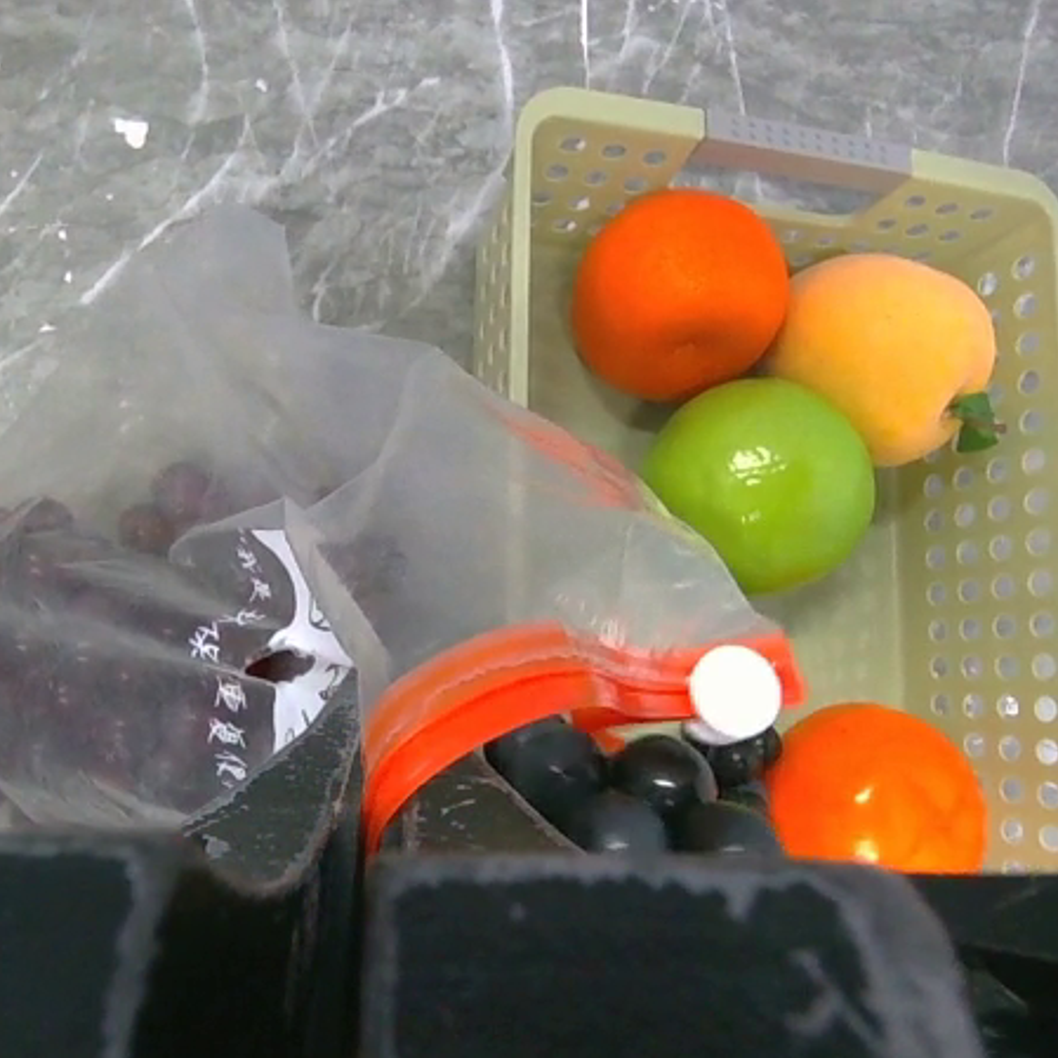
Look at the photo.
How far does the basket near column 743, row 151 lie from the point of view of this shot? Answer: approx. 30.6 cm
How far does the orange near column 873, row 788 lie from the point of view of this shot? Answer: approx. 32.1 cm
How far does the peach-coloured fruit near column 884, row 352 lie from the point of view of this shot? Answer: approx. 32.0 cm
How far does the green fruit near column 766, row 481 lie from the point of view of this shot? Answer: approx. 30.5 cm
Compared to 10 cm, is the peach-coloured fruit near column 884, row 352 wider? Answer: nope
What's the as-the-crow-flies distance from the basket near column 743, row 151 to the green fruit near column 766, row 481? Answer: approx. 11.1 cm
